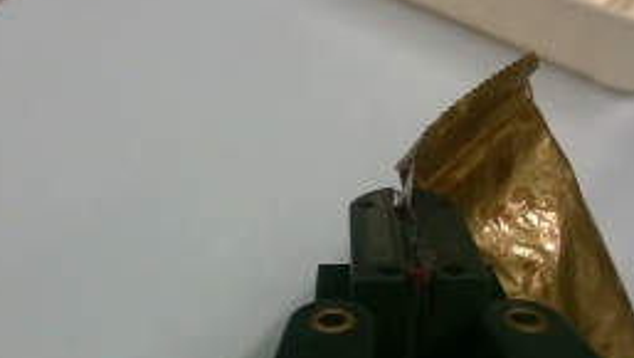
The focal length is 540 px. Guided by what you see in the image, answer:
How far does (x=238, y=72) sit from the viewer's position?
0.325 metres

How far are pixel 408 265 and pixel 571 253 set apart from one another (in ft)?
0.125

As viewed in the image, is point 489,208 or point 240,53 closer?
point 489,208

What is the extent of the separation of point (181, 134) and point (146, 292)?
0.094m

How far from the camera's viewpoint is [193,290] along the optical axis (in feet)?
0.785

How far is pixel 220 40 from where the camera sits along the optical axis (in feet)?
1.129

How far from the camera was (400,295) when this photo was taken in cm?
7.7

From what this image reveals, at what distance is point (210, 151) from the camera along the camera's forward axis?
28.9cm

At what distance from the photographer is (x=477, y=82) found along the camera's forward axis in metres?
0.304

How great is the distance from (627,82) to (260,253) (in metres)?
0.214

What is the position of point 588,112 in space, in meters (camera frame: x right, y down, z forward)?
(0.147, -0.036, 0.285)

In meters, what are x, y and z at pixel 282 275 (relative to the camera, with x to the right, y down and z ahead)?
(-0.015, 0.044, 0.240)

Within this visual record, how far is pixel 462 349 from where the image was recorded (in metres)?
0.078

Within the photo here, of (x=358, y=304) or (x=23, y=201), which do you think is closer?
(x=358, y=304)

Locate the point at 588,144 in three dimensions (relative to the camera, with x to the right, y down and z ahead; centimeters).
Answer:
(14.1, -1.8, 27.2)

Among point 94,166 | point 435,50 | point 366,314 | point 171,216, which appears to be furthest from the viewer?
point 435,50

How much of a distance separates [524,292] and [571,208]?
1.9cm

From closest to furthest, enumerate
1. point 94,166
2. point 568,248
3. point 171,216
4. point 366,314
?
point 366,314, point 568,248, point 171,216, point 94,166

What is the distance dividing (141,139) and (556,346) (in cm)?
26.8

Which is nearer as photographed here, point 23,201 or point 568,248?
point 568,248

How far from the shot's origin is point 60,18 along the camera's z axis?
14.55 inches

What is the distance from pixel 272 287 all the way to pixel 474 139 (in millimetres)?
151

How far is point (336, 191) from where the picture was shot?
0.874 feet
